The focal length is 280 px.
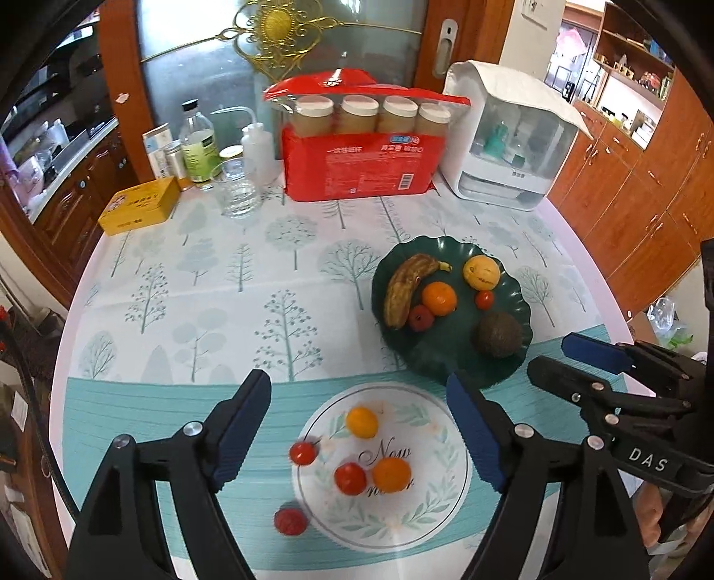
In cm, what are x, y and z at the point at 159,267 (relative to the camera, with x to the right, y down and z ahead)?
(-32.6, -5.7, 37.1)

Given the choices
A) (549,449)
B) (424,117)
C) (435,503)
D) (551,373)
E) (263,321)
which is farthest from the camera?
(424,117)

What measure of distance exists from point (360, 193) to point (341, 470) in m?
0.44

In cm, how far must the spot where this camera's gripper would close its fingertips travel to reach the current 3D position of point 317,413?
18.4

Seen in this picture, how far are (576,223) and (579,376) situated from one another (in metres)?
2.17

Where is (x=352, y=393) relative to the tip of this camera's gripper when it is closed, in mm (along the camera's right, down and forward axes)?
(-3, 69, 171)

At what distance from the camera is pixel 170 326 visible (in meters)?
0.32

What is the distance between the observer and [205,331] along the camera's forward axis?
323 mm

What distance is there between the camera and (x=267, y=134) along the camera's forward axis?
42.0 cm

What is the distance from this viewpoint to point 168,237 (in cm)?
40.8

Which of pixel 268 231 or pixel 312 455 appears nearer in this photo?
pixel 312 455

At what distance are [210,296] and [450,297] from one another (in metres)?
0.33

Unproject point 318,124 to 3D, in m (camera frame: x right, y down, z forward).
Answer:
(-0.053, -0.255, 0.331)

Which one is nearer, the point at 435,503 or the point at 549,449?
the point at 549,449

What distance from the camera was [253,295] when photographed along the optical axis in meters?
0.36

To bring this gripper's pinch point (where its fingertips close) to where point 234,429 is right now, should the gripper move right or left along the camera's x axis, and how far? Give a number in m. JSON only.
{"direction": "left", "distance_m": 0.039}

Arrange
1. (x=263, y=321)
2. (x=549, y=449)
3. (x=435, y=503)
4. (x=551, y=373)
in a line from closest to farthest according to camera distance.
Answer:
(x=549, y=449)
(x=551, y=373)
(x=435, y=503)
(x=263, y=321)

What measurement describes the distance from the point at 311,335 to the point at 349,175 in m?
0.28

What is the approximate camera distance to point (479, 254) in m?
0.41

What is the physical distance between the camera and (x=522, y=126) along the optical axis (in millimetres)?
371

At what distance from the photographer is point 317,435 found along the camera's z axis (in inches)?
10.74

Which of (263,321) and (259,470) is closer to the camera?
(259,470)

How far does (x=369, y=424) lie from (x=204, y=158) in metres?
0.54

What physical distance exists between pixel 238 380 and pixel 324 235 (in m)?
0.26

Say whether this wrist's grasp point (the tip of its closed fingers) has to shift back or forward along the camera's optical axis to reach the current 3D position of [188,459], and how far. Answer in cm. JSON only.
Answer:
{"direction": "back", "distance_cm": 7.4}

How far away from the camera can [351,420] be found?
0.26m

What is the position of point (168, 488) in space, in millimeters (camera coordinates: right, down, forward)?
(-220, 220, 209)
